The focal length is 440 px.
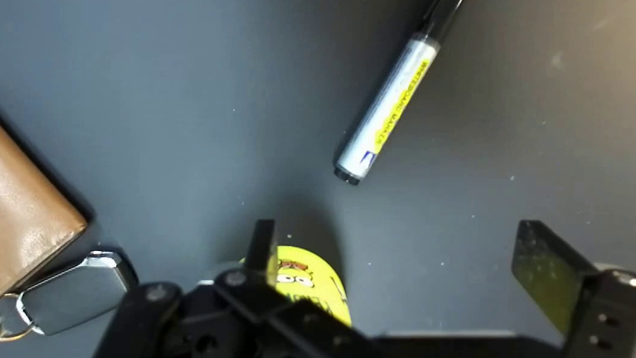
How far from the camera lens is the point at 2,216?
25.4cm

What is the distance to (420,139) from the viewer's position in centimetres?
27.6

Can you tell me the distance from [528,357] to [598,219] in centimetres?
24.3

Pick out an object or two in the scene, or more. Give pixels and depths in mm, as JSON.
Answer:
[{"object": "marker", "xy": [404, 78], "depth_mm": 253}]

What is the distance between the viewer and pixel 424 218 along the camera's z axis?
0.285 meters

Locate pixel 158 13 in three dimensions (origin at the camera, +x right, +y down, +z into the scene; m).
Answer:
(-0.094, -0.097, 0.260)

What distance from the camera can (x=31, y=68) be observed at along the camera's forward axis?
26.4 cm

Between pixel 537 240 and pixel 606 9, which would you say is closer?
pixel 537 240

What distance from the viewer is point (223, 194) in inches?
11.02

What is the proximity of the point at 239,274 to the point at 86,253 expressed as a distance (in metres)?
0.213

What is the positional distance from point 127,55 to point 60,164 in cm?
8.0

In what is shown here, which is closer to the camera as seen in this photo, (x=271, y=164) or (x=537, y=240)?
(x=537, y=240)

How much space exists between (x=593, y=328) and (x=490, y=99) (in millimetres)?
206

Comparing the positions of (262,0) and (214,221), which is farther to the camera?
(214,221)

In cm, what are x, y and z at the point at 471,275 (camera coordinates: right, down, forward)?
(10.2, 6.4, 29.3)

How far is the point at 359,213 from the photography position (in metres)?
0.284

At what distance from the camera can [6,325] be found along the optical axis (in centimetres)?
29.2

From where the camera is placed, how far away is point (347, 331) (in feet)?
0.288
